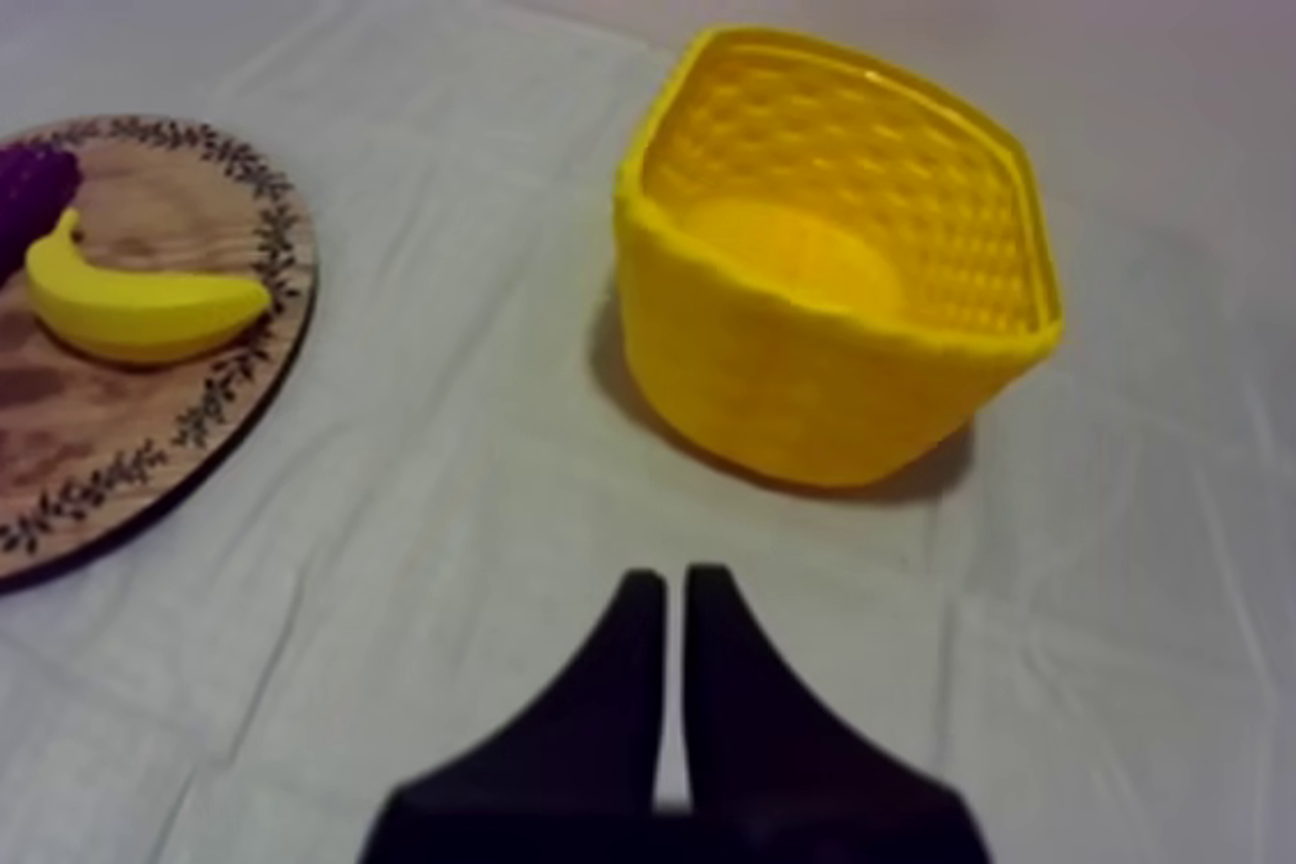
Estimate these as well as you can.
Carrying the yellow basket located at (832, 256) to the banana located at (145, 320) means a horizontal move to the left in the frame.
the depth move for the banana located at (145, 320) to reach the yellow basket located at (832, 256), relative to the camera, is farther
